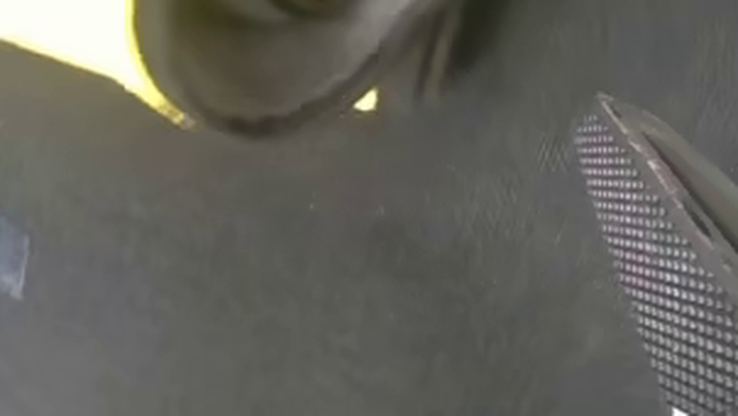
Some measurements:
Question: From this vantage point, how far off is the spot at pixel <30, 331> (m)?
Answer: 0.262 metres

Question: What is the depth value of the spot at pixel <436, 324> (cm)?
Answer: 21.8 centimetres

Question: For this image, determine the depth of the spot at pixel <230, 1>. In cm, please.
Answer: 16.2 centimetres

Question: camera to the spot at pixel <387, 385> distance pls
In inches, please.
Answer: 8.9 inches

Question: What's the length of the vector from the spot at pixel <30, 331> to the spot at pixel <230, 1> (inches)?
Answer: 6.2 inches

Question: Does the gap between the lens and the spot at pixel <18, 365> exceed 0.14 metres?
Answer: yes

